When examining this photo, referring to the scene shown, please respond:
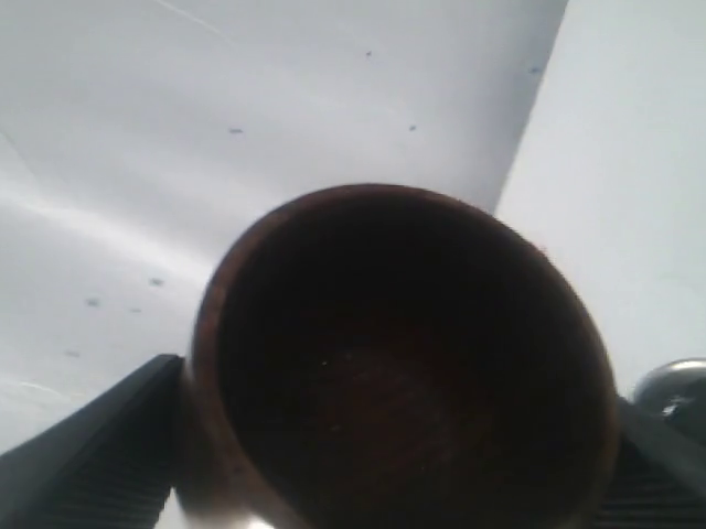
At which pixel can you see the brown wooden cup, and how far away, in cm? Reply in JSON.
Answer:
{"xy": [403, 353], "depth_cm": 13.9}

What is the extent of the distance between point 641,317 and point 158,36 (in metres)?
0.439

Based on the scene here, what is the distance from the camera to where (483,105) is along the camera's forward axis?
0.562m

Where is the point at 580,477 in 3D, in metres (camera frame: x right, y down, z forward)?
(0.039, 0.040, 0.093)

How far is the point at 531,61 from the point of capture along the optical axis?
1.812 feet

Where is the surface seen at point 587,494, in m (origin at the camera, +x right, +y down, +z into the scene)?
(0.039, 0.042, 0.090)

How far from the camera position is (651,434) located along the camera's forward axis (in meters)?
0.084

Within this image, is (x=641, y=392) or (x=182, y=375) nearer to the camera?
(x=182, y=375)

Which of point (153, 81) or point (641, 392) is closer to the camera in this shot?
point (641, 392)

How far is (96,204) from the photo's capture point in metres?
0.514

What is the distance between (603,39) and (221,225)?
15.13 inches

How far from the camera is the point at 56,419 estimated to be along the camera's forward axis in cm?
61.1

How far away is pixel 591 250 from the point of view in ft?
1.441

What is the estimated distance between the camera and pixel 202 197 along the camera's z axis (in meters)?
0.534

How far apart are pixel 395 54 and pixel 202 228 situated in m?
0.255

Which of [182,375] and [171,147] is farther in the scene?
[171,147]

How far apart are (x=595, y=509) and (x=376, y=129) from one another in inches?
18.98

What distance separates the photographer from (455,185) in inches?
23.48
